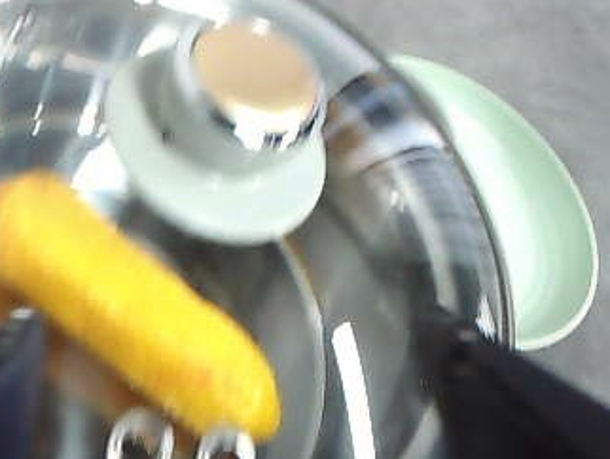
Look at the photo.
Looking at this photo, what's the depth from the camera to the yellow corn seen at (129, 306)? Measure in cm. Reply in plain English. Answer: Roughly 28.4 cm.
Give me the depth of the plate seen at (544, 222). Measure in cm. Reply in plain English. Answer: Roughly 56.4 cm.
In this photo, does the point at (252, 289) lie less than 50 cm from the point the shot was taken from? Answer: Yes.
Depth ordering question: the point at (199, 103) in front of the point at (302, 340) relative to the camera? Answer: Yes.
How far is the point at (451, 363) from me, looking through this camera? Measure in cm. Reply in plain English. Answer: Around 12.3 cm.
